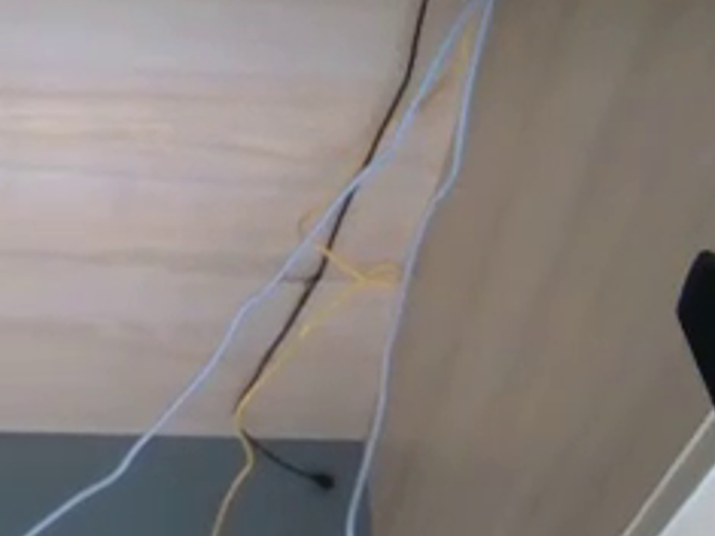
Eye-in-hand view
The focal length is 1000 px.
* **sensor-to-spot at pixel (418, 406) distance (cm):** 104.0
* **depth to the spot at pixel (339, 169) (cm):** 99.2
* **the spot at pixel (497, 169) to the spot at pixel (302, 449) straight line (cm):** 56.6
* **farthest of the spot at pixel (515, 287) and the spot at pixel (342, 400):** spot at pixel (342, 400)
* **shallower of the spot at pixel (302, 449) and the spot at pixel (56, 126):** spot at pixel (56, 126)
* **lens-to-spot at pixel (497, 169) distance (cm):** 83.9
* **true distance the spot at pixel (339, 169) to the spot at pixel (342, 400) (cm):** 34.8
